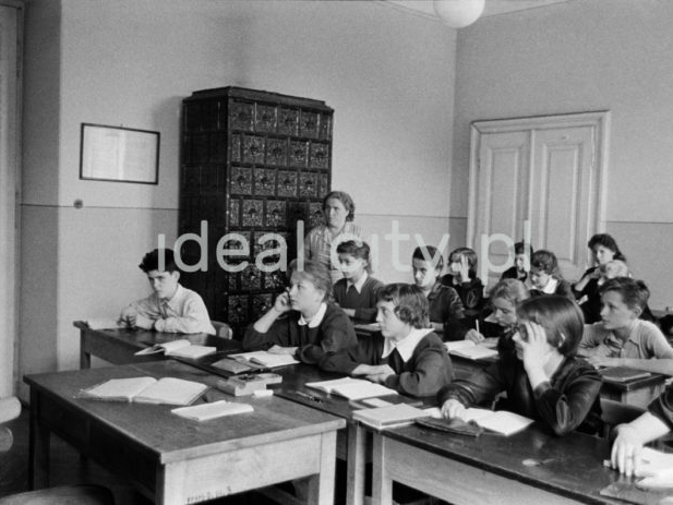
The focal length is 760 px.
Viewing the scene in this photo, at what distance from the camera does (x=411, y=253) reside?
25.7ft

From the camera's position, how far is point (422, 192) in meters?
7.94

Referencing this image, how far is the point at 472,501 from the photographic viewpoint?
85.4 inches

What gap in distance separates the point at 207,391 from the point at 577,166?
538 cm

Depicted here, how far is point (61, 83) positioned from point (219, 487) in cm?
376

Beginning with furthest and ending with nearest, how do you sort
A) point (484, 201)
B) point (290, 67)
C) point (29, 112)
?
point (484, 201), point (290, 67), point (29, 112)

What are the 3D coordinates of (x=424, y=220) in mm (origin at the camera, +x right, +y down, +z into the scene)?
(923, -331, 7971)

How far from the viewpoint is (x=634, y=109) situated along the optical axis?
685cm

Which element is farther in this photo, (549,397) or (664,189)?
(664,189)

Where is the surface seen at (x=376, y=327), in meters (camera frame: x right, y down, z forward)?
(0.24, 0.45, 4.54)

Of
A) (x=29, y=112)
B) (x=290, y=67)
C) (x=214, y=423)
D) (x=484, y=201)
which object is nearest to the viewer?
(x=214, y=423)

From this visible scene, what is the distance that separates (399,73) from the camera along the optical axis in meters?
7.59

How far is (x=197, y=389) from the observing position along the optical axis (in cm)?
281

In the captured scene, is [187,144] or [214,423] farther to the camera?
[187,144]

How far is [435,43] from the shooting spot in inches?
312

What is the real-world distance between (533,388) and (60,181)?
12.5 ft

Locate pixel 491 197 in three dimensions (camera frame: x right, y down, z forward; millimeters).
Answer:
(1617, -569, 7956)

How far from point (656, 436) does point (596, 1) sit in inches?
227

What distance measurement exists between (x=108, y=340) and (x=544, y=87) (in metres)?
5.10

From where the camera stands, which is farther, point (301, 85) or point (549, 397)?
point (301, 85)

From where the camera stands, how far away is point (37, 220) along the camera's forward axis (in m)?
5.38

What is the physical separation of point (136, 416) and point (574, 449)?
1368mm

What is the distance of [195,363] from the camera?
3390mm
